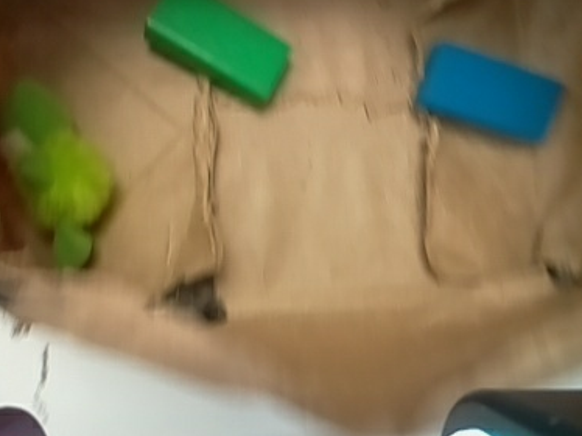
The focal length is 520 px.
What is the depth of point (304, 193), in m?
0.256
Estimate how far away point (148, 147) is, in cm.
25.4
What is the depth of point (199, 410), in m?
0.241
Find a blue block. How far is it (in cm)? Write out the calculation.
Pixel: (472, 89)
Edges: (424, 74), (554, 114)
Apparent span = √((554 - 424)² + (114 - 74)²) = 136 px
Actual span ≈ 6.5 cm
Distance from the camera = focal length · actual span / apparent span = 520 · 6.5 / 136 = 24.9 cm
